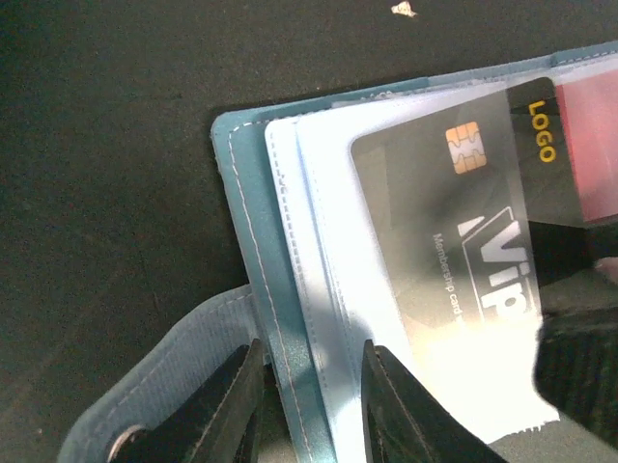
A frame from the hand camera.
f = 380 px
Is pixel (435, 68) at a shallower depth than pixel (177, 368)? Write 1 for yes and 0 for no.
0
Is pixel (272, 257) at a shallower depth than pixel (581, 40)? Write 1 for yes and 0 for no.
1
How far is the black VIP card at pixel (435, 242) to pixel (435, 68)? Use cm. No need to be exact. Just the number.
5
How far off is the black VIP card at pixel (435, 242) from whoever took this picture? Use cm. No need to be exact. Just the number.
9
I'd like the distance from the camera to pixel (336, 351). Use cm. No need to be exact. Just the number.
9
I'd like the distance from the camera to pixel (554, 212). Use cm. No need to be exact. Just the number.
10
